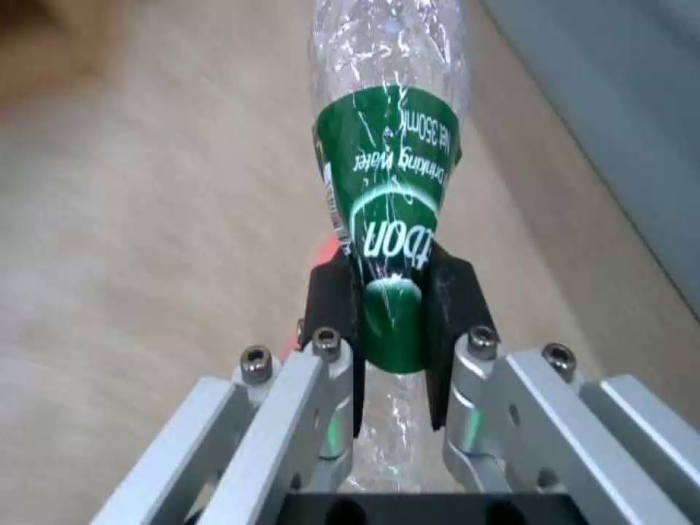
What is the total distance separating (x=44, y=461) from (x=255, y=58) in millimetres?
599

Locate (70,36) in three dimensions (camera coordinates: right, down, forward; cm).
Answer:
(-59.1, -35.9, 74.2)

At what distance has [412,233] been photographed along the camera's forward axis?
4.38 inches

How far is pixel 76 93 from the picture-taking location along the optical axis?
0.763 meters

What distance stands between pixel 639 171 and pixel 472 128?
0.222 metres

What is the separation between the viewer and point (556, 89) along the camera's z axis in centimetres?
50.1

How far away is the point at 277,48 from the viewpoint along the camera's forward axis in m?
0.722

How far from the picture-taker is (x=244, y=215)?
54.6 centimetres

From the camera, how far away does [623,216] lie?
1.465 feet

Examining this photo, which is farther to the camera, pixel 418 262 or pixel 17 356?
pixel 17 356

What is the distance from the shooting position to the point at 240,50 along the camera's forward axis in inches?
29.09

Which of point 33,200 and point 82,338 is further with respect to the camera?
point 33,200

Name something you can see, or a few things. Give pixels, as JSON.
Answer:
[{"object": "clear bottle", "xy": [386, 181]}]

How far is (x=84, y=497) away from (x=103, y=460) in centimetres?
3.2

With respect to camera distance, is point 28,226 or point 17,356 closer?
point 17,356

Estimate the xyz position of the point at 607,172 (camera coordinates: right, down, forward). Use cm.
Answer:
(32.3, -8.6, 44.5)

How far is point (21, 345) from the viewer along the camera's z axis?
50.7cm

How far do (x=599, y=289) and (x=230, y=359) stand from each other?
0.453m
